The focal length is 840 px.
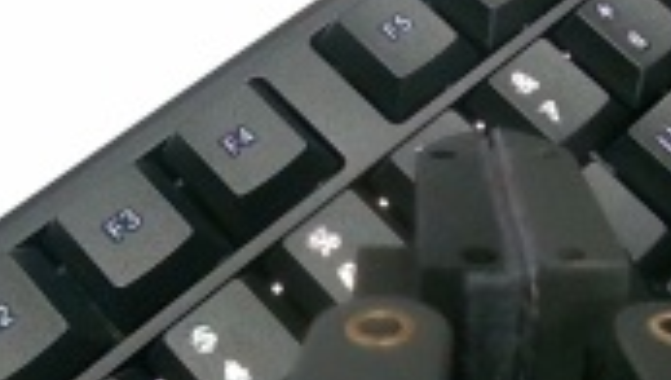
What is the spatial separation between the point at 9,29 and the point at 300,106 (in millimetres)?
61

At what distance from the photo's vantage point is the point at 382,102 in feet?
0.402

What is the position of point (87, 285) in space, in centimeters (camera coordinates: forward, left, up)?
(10.9, 3.1, -1.2)

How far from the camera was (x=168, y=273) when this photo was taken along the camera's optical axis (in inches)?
4.27

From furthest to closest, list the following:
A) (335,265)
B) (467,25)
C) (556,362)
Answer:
(467,25) → (335,265) → (556,362)

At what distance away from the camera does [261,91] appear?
0.396 ft

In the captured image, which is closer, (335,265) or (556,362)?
(556,362)

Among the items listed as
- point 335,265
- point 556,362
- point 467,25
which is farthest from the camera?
point 467,25

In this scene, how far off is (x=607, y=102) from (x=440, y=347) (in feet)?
0.202

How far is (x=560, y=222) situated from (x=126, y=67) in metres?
0.092

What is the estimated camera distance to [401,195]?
112 mm

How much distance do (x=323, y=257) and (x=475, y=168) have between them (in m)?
0.026

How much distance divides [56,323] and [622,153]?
78 mm

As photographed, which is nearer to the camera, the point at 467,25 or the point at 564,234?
the point at 564,234

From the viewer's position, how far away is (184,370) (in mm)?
101

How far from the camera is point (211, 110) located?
4.65 inches

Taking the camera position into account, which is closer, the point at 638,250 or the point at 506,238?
the point at 506,238

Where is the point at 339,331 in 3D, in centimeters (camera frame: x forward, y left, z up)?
(7.3, 0.0, -1.2)

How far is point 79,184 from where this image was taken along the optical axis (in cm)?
11.5

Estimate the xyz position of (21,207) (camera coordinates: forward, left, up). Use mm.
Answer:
(114, 40, -3)

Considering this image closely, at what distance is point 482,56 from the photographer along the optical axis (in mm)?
127

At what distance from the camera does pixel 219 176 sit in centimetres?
11.3

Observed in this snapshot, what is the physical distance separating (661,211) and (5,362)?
3.40 inches
